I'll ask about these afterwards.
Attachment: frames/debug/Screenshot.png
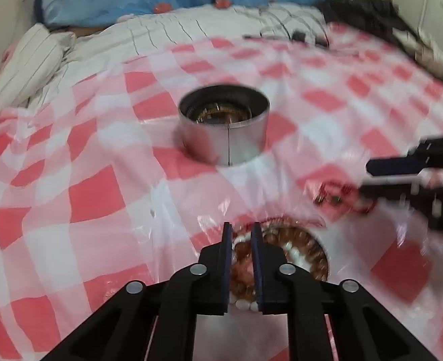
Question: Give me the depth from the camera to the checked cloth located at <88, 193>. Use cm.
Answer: 17.0 cm

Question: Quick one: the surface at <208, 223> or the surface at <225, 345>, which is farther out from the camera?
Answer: The surface at <208, 223>

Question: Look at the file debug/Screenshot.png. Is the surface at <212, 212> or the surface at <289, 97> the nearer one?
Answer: The surface at <212, 212>

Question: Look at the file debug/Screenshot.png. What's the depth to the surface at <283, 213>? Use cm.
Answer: 16.9 cm

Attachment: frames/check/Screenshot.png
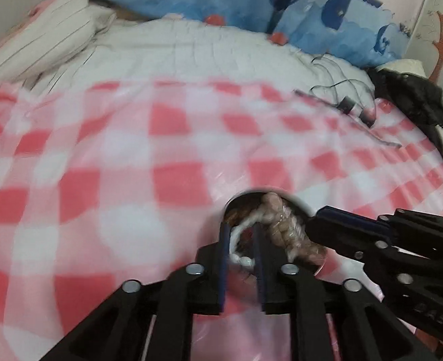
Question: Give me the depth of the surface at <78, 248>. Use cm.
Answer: 13.6 cm

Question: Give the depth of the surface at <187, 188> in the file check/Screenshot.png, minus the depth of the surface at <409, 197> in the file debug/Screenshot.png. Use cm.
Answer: 10.6 cm

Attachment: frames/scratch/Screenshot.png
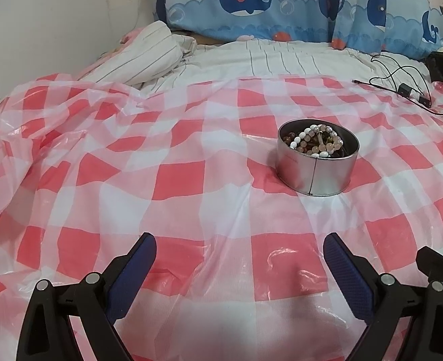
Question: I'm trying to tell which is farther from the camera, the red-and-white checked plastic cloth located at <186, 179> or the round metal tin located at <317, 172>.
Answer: The red-and-white checked plastic cloth

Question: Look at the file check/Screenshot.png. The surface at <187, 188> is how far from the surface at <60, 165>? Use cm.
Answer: 15.6 cm

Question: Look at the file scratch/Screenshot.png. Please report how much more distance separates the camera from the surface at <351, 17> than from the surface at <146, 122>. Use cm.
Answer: 15.8 cm

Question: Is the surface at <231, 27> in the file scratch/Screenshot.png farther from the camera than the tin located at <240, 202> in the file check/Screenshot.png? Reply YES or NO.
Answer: YES

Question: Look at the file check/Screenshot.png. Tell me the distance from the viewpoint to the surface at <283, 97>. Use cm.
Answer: 41.8 cm

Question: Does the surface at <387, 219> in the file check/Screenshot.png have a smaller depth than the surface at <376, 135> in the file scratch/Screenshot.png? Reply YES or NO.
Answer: YES

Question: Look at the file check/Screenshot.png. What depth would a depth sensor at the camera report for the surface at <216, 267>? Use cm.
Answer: 8.4 cm

